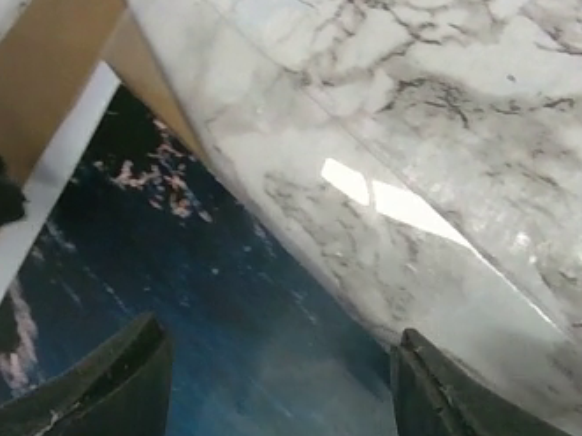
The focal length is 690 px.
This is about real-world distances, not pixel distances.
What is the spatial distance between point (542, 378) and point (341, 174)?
7.9 centimetres

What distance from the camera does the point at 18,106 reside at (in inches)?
11.14

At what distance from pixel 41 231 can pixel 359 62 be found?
0.142 m

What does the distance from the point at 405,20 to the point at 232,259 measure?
88mm

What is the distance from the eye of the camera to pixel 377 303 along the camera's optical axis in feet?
0.635

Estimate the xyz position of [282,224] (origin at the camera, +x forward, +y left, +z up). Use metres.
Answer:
(0.214, 0.003, -0.002)

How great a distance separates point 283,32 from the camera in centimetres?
21.9

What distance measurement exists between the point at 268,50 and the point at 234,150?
0.033m

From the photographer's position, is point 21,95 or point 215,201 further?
point 21,95

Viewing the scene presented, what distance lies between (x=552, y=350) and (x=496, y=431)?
3.57 inches

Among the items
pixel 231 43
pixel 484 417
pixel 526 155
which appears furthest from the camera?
pixel 231 43

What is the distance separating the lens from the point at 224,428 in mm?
217

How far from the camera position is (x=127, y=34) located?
0.255 meters

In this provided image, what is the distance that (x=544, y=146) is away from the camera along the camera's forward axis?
17.3 centimetres

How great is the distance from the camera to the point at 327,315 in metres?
0.201

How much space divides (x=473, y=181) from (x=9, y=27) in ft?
0.706

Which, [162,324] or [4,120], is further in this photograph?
[4,120]

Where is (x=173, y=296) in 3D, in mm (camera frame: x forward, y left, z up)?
(231, 39, -26)

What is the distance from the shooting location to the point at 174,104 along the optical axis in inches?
9.49

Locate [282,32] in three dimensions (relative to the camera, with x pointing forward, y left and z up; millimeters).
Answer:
(220, 3, 58)

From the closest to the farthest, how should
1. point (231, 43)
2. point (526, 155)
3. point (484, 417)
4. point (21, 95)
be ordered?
1. point (484, 417)
2. point (526, 155)
3. point (231, 43)
4. point (21, 95)

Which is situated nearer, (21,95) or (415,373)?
(415,373)

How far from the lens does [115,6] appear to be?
259mm
